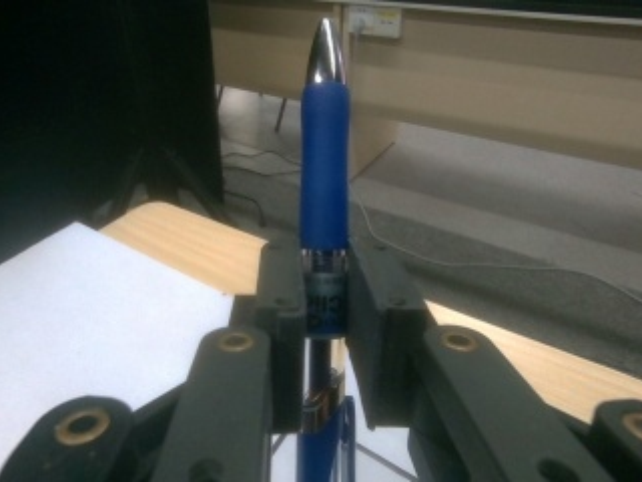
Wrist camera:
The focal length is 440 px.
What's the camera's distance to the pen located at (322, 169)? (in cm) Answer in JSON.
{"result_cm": 8}
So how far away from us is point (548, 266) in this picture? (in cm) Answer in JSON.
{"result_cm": 144}
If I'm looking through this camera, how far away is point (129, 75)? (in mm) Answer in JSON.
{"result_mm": 1015}
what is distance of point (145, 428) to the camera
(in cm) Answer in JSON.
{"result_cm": 6}
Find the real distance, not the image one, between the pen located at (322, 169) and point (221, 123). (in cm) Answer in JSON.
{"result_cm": 231}
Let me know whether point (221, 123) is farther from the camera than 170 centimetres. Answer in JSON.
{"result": true}
